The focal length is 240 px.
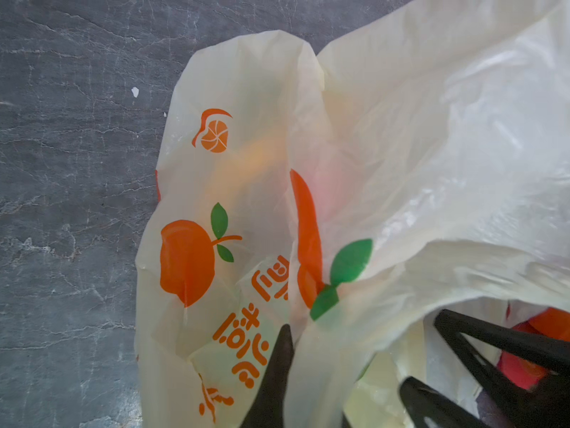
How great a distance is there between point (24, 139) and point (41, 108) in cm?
2.9

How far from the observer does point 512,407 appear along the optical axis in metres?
0.134

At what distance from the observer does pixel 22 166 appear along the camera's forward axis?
0.674ft

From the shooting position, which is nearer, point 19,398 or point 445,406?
point 445,406

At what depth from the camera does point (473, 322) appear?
133mm

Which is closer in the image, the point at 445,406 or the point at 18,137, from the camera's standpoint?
the point at 445,406

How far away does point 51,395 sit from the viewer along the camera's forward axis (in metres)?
0.185

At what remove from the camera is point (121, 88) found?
23.4 centimetres

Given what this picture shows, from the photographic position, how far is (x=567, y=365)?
0.111 m

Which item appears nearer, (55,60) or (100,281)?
(100,281)

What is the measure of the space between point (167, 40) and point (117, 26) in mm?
47

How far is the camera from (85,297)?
7.85 inches

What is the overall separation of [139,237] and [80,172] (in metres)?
0.073

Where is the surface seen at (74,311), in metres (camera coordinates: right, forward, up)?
(-0.163, 0.196, -0.070)

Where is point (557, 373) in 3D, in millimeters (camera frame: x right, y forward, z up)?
(145, 123, -79)

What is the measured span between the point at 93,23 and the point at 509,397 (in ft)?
1.425

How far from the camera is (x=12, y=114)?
0.210m
